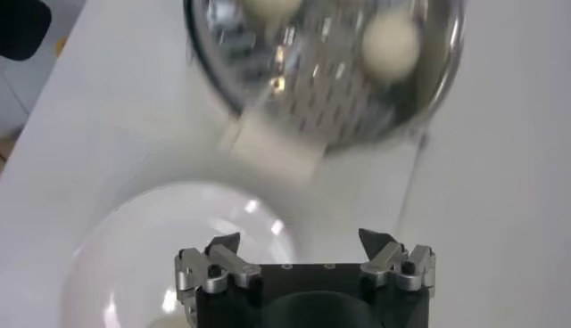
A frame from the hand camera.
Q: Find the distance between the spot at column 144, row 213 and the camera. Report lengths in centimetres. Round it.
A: 39
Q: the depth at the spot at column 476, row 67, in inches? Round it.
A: 22
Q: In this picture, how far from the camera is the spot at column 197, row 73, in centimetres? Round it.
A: 43
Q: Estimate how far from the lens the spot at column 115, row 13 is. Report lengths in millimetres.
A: 395
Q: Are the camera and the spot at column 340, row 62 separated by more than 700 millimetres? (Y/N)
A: N
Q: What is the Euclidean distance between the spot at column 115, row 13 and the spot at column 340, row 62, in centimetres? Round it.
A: 31
